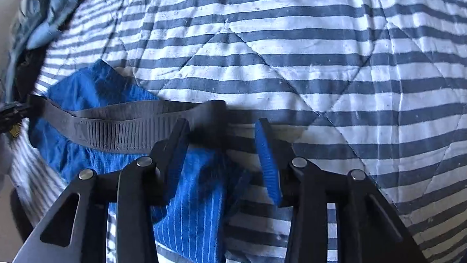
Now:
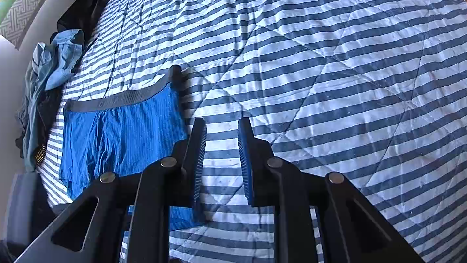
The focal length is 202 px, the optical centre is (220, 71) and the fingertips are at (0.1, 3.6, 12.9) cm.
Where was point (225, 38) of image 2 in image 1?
[336, 26]
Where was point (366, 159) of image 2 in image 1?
out of view
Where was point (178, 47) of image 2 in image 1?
[238, 19]
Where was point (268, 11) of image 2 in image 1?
[404, 5]
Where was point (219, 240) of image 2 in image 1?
out of view
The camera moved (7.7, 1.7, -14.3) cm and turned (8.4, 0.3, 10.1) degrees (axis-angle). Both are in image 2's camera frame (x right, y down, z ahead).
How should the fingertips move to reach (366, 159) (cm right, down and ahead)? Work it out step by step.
Same point in image 1: out of view, so can't triangulate
Depth ≈ 14.0 cm
Right of the camera ≈ 13.8 cm
Down from the camera ≈ 8.4 cm
Offset = (right, down, depth) − fingertips = (13.8, 8.4, 14.0) − (0.1, 3.6, 12.9) = (13.7, 4.8, 1.1) cm
Would closing now pinch that exact spot? no
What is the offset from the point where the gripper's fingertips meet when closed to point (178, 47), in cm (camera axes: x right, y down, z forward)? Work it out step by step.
Same point in image 1: (238, 19)
Lens distortion: small
Without the rotation = (238, 19) rotated by (-8.4, -0.3, -10.1) degrees = (230, 47)
Parallax in x = 230 − 178 = 52 px
Pixels from centre = 230 − 220 = 10 px
Depth = (focal length × move right − pixels from centre × move ahead) ÷ parallax = (202 × 7.7 − 10 × (-14.3)) ÷ 52 = (1555.4 − (-143)) ÷ 52 = 1698.4 ÷ 52 = 32.7 cm
Right of the camera ≈ -7.0 cm
Down from the camera ≈ -3.9 cm
Offset = (right, down, depth) − fingertips = (-7.0, -3.9, 32.7) − (0.1, 3.6, 12.9) = (-7.1, -7.5, 19.8) cm
Would closing now pinch that exact spot? no
